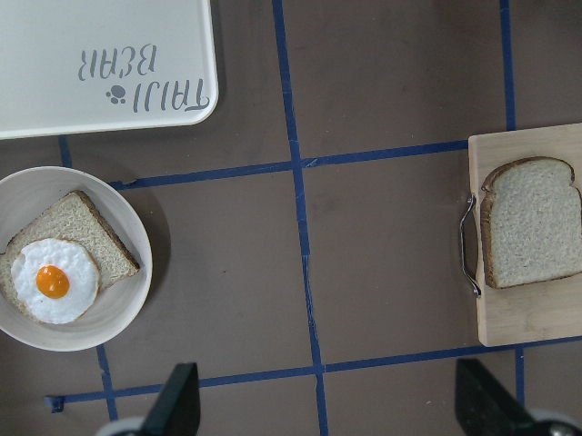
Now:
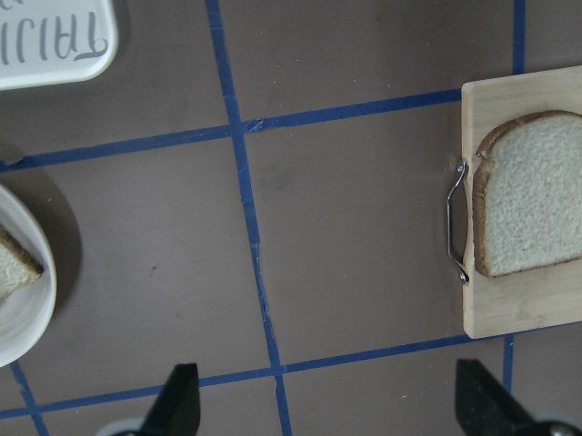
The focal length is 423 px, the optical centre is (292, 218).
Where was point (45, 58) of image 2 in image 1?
[164, 109]
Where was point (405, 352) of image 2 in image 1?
[428, 359]
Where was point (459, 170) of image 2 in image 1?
[469, 201]
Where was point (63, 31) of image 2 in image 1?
[179, 91]
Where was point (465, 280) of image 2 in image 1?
[477, 293]
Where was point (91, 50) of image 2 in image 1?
[197, 104]
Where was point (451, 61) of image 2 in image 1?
[459, 119]
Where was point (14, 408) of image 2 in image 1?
[93, 391]
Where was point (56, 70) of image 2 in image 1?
[171, 117]
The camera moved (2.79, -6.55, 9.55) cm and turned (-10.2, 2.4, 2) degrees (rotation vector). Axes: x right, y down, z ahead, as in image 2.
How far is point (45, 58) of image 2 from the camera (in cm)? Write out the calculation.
Same point in image 1: (164, 109)
Lens distortion: small
Without the rotation = (164, 109) rotated by (10.2, -2.4, -2) degrees = (130, 27)
Shift in x = 130 - 45 = 85 px
Pixels from centre = 130 - 292 = -162 px
Depth = (focal length * move right - pixels from centre * move ahead) / shift = (423 * 2.79 - (-162) * 9.55) / 85 = (1180.17 - (-1547.1)) / 85 = 2727.27 / 85 = 32.1 cm
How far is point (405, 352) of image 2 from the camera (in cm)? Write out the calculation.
Same point in image 1: (428, 359)
Lens distortion: small
Without the rotation = (428, 359) rotated by (10.2, -2.4, -2) degrees = (407, 274)
Shift in y = 274 - 352 = -78 px
Pixels from centre = 274 - 218 = 56 px
Depth = (focal length * move down - pixels from centre * move ahead) / shift = (423 * (-6.55) - 56 * 9.55) / (-78) = (-2770.65 - 534.8) / (-78) = -3305.45 / (-78) = 42.4 cm
